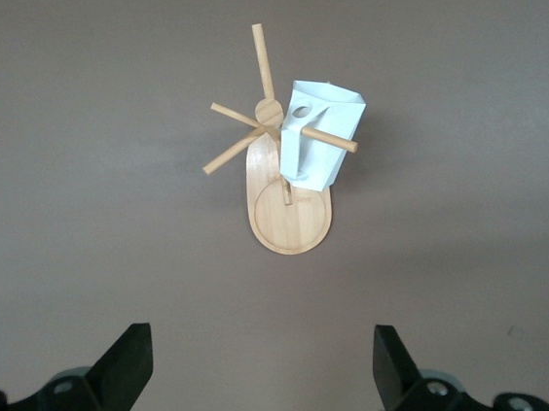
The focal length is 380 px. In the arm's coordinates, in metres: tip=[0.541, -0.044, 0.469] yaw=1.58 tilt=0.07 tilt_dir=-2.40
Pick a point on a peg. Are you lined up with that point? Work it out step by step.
Peg: at (330, 142)
Where the gripper would land: (293, 232)
Gap right in the image ~ 0.043 m
Gap up in the image ~ 0.113 m
Image right, in the arm's axes = (cos(yaw), sin(yaw)) = (cos(1.58), sin(1.58)) = (-0.009, 1.000)
Image up, in the arm's axes = (-sin(yaw), cos(yaw)) = (-1.000, -0.009)
Move = gap right * image right + gap up * image up = 0.043 * (-0.009, 1.000) + 0.113 * (-1.000, -0.009) = (-0.113, 0.042) m
Goal = tip + move = (0.541, -0.044) + (-0.113, 0.042) = (0.428, -0.002) m
Distance to move = sqrt((-0.113)**2 + 0.042**2) = 0.121 m
Lined up (within 0.02 m)? 0.121 >= 0.02, so no
